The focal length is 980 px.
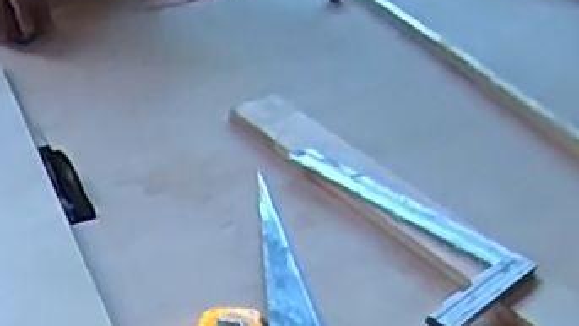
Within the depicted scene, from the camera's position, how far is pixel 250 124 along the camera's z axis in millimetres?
1346

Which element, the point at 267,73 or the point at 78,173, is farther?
the point at 267,73

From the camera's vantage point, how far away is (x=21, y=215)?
1123 millimetres

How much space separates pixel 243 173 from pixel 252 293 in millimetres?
245

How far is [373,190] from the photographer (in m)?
1.211

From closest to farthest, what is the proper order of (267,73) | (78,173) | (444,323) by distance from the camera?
(444,323), (78,173), (267,73)

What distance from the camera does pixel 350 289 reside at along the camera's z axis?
3.544ft

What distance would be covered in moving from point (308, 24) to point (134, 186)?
0.578 m

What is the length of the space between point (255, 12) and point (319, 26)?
11.9 centimetres

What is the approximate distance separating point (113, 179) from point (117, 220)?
8.2 cm

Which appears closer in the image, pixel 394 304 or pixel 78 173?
pixel 394 304

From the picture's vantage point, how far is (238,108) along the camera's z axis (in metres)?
1.395

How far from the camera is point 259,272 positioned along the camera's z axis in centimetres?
106.9

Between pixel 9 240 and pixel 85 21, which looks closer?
pixel 9 240

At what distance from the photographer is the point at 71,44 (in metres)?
1.552

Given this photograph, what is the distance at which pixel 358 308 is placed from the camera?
105.9cm

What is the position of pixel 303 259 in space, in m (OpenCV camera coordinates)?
(0.015, 0.110, 1.116)

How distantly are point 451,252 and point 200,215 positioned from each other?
297mm

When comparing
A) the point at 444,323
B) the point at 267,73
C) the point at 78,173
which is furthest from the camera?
the point at 267,73

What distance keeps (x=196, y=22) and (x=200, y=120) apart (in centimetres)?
35.4

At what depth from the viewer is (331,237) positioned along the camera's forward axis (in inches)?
45.09

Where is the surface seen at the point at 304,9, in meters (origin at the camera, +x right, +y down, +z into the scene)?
(0.026, -0.265, 1.712)

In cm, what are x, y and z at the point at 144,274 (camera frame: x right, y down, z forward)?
(-15.9, 12.2, 106.1)
